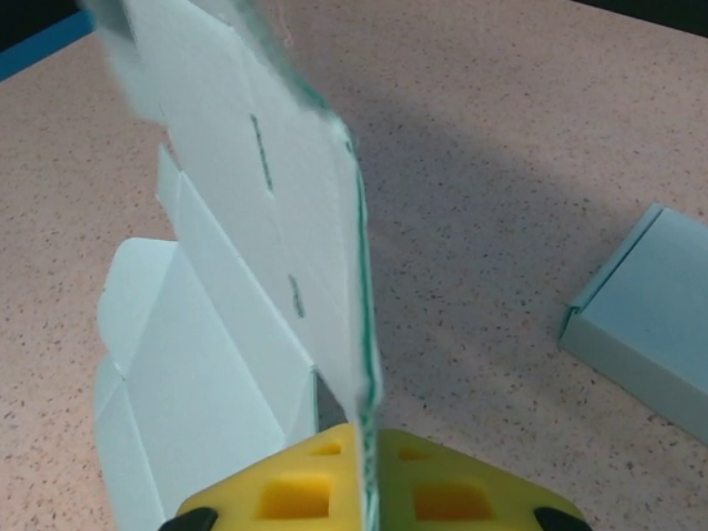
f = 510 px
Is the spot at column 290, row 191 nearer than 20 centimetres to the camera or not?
yes
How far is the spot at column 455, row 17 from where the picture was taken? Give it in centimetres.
54.5 centimetres
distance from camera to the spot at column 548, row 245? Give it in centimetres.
35.5 centimetres
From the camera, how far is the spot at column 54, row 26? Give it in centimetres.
67.0 centimetres
